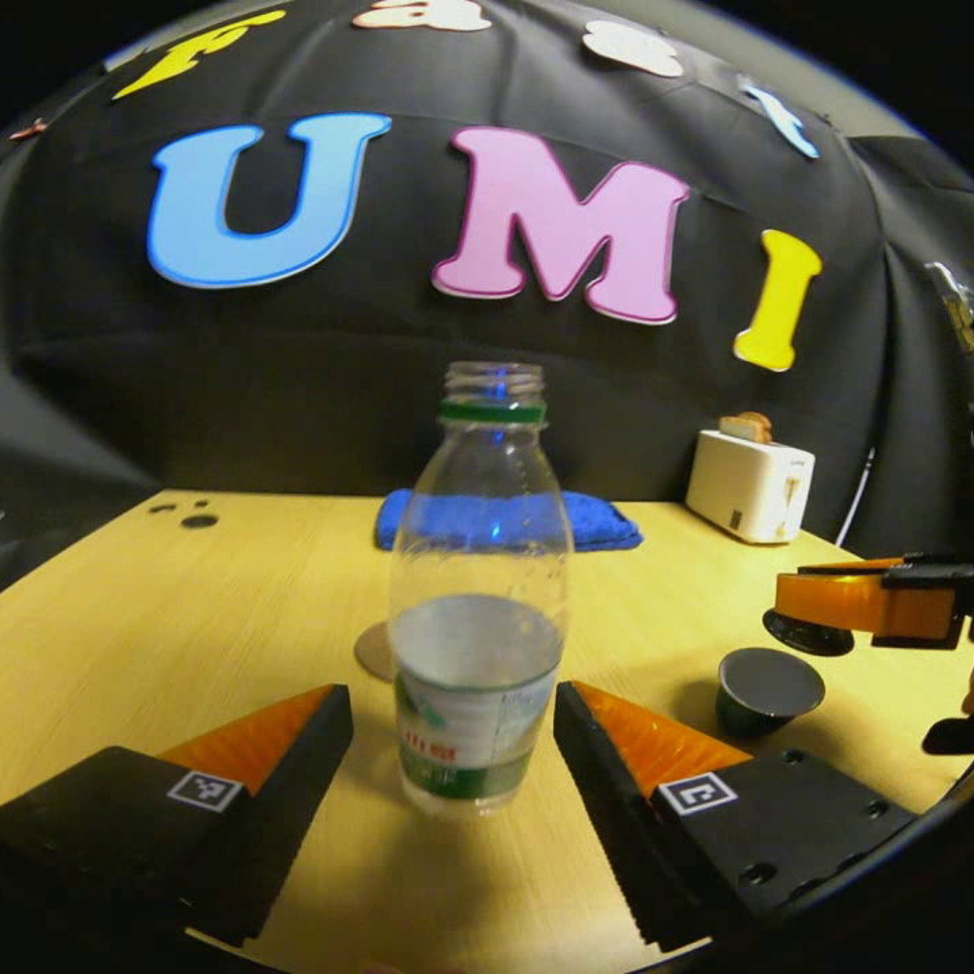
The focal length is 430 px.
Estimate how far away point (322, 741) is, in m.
0.111
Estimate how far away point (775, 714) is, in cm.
16.7
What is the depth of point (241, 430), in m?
0.508
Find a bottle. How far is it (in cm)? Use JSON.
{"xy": [478, 595], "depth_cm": 11.5}
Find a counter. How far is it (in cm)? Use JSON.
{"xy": [160, 622], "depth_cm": 27.4}
